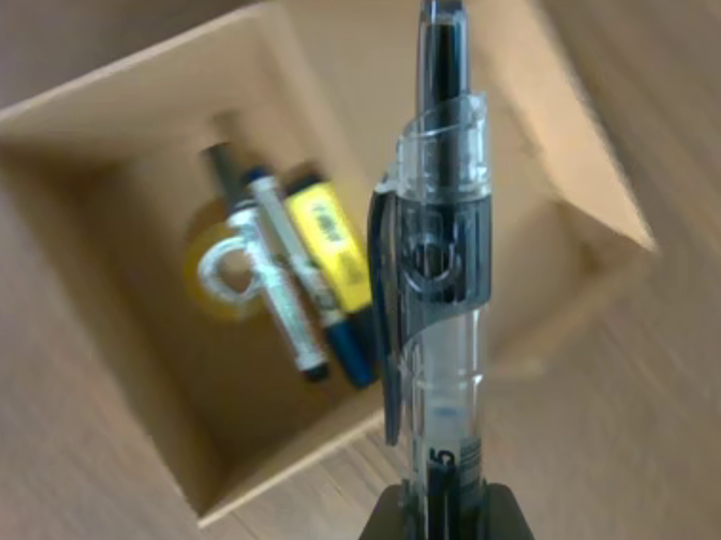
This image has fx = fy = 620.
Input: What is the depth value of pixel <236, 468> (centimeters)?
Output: 36.5 centimeters.
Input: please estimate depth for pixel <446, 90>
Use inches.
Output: 2.9 inches.
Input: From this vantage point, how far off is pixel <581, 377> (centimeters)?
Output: 38.6 centimeters.
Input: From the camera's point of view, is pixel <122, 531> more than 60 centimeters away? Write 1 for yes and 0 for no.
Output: 0
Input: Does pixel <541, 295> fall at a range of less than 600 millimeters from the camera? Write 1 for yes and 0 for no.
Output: 1
